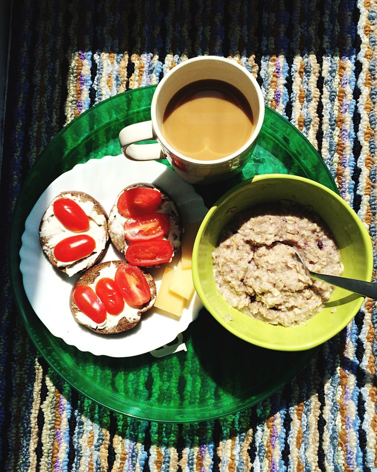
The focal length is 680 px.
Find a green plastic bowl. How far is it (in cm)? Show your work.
Position in the image: (342, 235)
Endpoints: (256, 177), (315, 345)
Size in pixels = √((315 - 256)² + (345 - 177)²) = 178 px
Physical size ≈ 15.6 cm
Distance from the camera = focal length × physical size / size in pixels = 680 × 15.6 / 178 = 59.6 cm
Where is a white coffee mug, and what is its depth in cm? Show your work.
Position in the image: (159, 109)
Endpoints: (132, 159), (249, 72)
Size in pixels = √((249 - 132)² + (159 - 72)²) = 146 px
Physical size ≈ 12.4 cm
Distance from the camera = focal length × physical size / size in pixels = 680 × 12.4 / 146 = 57.8 cm
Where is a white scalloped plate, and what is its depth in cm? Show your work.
Position in the image: (59, 284)
Endpoints: (89, 351), (121, 156)
Size in pixels = √((121 - 89)² + (351 - 156)²) = 198 px
Physical size ≈ 19.0 cm
Distance from the camera = focal length × physical size / size in pixels = 680 × 19.0 / 198 = 65.3 cm
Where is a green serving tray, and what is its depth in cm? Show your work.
Position in the image: (205, 340)
Endpoints: (132, 90), (186, 420)
Size in pixels = √((186 - 132)² + (420 - 90)²) = 334 px
Physical size ≈ 32.7 cm
Distance from the camera = focal length × physical size / size in pixels = 680 × 32.7 / 334 = 66.6 cm
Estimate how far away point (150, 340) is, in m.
0.643
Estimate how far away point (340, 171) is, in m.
0.698
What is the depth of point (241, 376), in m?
0.662
